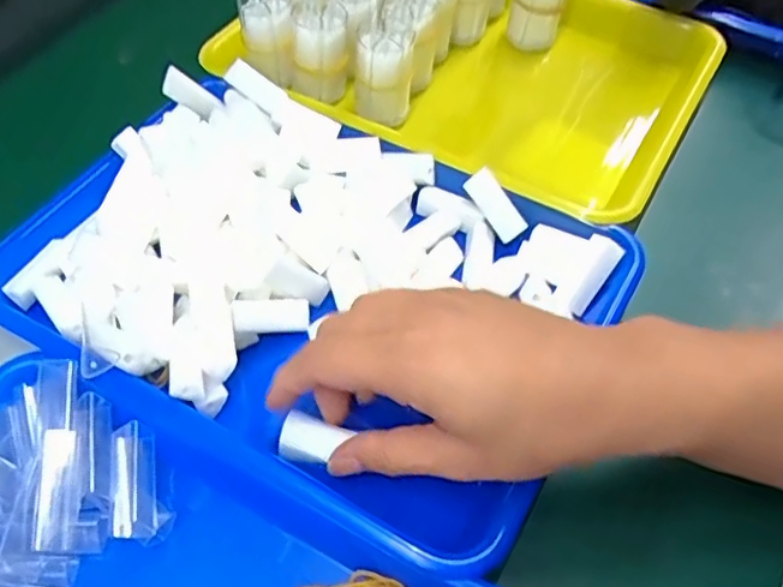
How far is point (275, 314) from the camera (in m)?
0.384
